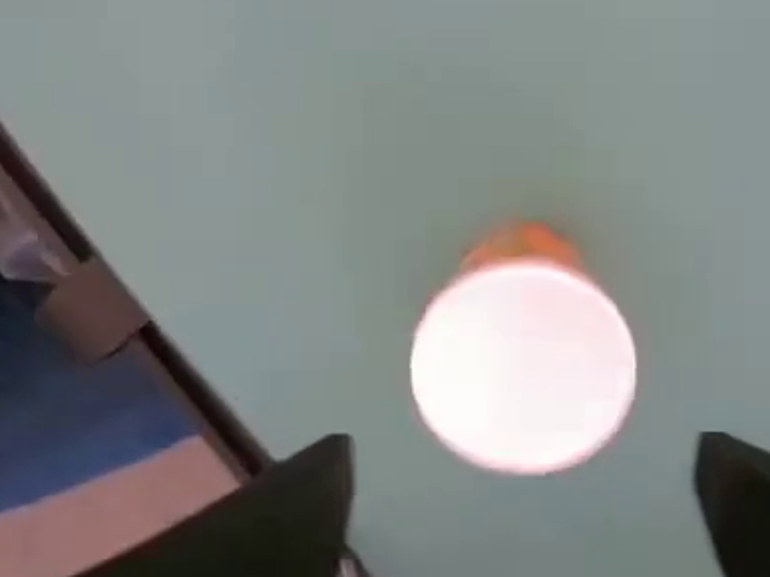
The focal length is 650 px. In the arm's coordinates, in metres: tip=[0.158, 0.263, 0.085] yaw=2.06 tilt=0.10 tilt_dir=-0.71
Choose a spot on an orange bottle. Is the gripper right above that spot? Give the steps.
Orange bottle: pixel (522, 361)
Where the gripper would land: (523, 410)
Error right in the image ~ -0.001 m
Error up in the image ~ 0.011 m
Image right, in the arm's axes = (cos(yaw), sin(yaw)) = (cos(2.06), sin(2.06)) = (-0.470, 0.883)
Image up, in the arm's axes = (-sin(yaw), cos(yaw)) = (-0.883, -0.470)
Move = error right * image right + error up * image up = -0.001 * (-0.470, 0.883) + 0.011 * (-0.883, -0.470) = (-0.009, -0.006) m
Goal = tip + move = (0.158, 0.263) + (-0.009, -0.006) = (0.149, 0.257) m
Distance to move = sqrt((-0.009)**2 + (-0.006)**2) = 0.011 m
Lined up (within 0.02 m)? 0.011 < 0.02, so yes
